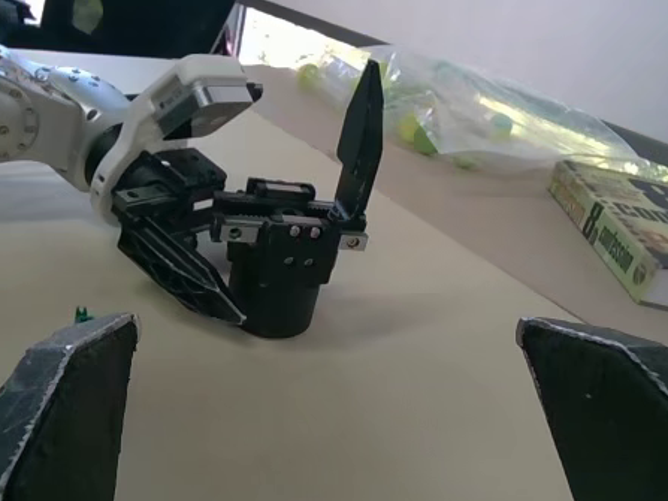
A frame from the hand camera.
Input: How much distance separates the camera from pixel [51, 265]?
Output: 30.6 cm
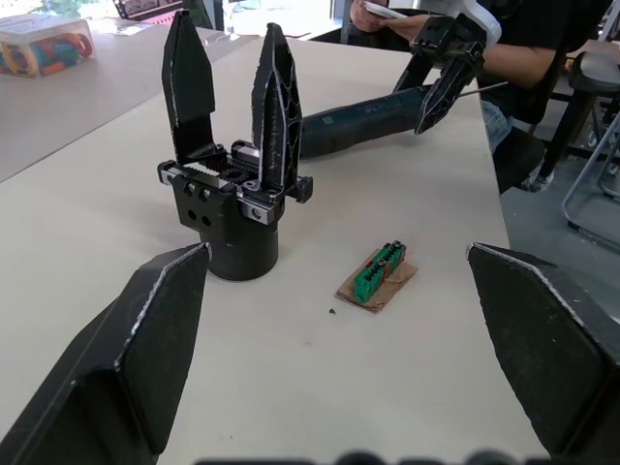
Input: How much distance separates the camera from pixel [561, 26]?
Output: 87.5 cm
